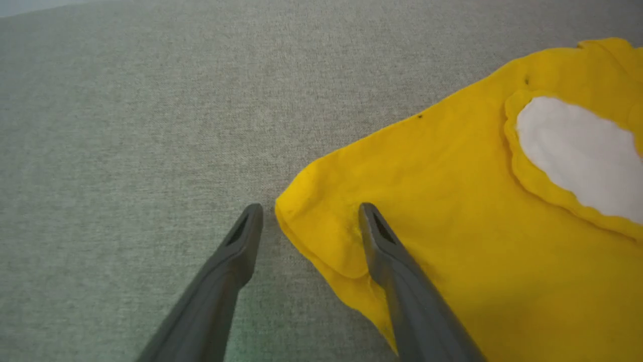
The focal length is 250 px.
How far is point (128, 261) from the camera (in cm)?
10.3
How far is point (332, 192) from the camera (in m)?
0.110
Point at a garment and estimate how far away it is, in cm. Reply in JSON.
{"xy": [530, 260], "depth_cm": 9.5}
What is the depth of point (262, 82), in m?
0.146
